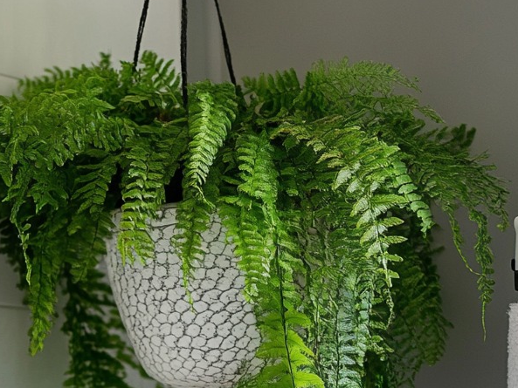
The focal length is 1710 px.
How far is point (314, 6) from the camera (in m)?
2.619
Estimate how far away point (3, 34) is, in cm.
241.4
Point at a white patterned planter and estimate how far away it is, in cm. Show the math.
Pixel: (185, 325)
Endpoints: (151, 227), (230, 387)
Span in the image = √((230 - 151)² + (387 - 227)²) = 178 px
Physical span ≈ 22.4 cm
Depth = focal length × physical span / span in the image = 1710 × 22.4 / 178 = 215.2 cm
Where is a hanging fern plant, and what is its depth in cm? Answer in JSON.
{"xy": [297, 259], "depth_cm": 202.1}
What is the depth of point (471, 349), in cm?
242.1
